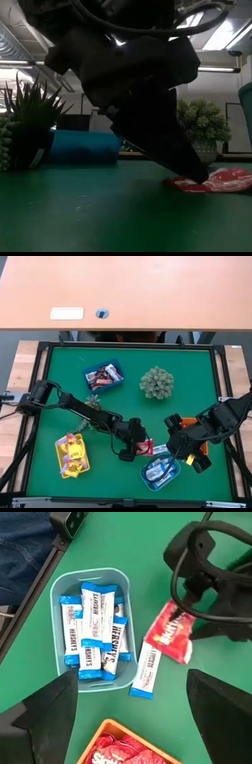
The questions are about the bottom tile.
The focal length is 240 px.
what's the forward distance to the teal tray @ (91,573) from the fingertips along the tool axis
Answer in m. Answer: Approx. 0.232 m
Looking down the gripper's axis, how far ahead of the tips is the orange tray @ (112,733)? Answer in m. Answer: Approx. 0.184 m
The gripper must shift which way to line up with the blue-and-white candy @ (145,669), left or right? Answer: Right
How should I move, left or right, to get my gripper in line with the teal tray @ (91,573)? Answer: Left
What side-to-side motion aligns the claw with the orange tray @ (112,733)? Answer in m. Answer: Left 0.003 m
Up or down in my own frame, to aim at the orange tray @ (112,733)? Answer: Down
